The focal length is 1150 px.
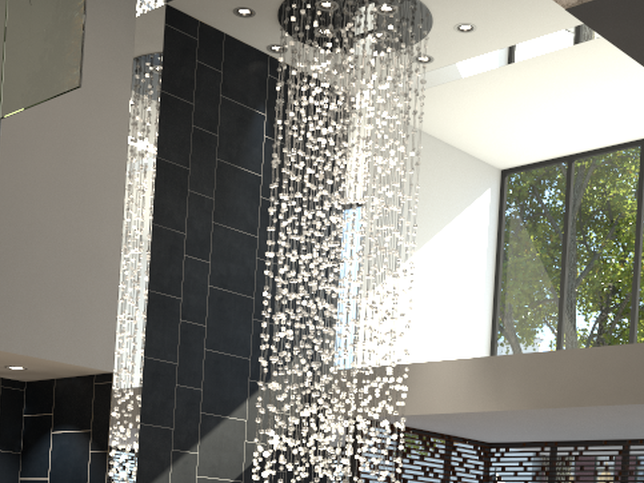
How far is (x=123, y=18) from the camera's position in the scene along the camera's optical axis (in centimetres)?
1007

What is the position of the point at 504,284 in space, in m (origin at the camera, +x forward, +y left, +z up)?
(13.44, -2.08, -0.50)

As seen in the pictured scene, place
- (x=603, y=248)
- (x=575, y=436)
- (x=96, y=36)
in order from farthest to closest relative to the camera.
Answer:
(x=603, y=248)
(x=575, y=436)
(x=96, y=36)

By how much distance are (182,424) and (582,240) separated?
5.26m

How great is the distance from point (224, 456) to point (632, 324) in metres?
4.68

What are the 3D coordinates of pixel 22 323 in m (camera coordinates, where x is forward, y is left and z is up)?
(8.85, 2.28, -0.61)

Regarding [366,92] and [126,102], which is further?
[366,92]

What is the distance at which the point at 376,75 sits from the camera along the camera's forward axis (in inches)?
455

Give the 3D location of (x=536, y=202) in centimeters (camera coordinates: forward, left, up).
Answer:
(1343, -240, 40)

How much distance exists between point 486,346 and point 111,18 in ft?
18.5

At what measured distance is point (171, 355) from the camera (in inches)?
389

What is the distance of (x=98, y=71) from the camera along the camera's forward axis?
32.1 feet

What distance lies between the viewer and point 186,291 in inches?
398

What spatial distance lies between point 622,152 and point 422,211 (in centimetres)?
220

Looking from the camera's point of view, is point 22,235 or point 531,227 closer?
point 22,235

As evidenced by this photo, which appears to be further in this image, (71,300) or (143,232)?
(143,232)

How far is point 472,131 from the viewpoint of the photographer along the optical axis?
12771 millimetres

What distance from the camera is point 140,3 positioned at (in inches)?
403

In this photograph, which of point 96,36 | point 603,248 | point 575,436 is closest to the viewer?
point 96,36

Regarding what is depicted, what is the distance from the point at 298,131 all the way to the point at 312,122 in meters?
0.90

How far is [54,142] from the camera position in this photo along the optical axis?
935 centimetres

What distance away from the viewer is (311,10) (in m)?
10.4

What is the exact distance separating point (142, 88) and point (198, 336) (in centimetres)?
206
